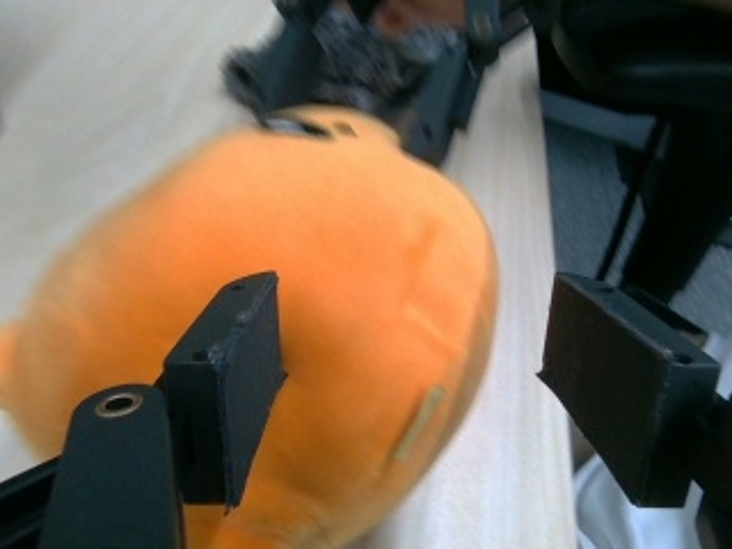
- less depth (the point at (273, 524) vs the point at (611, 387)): point at (611, 387)
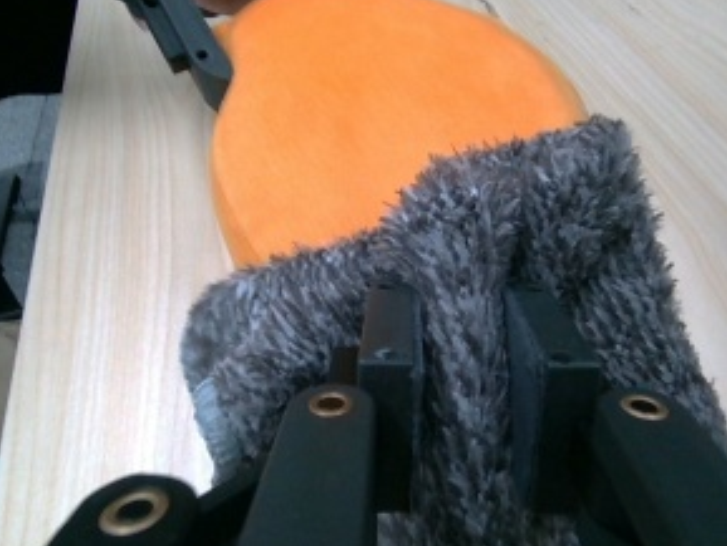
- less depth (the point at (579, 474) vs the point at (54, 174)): point at (579, 474)
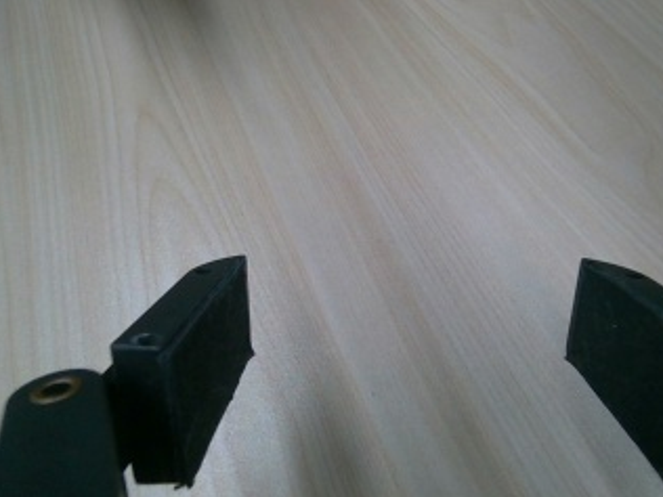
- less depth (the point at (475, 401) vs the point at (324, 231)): point at (475, 401)
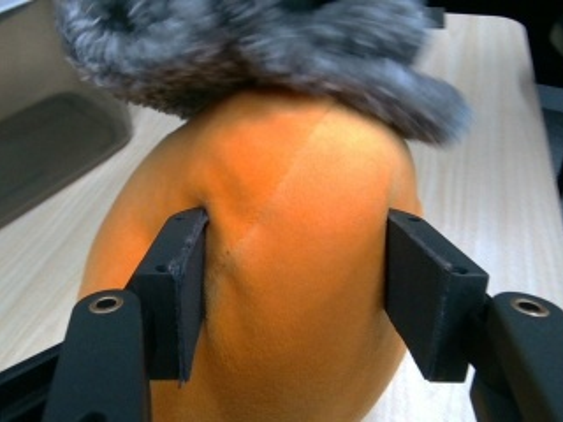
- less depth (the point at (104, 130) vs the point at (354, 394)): point at (354, 394)
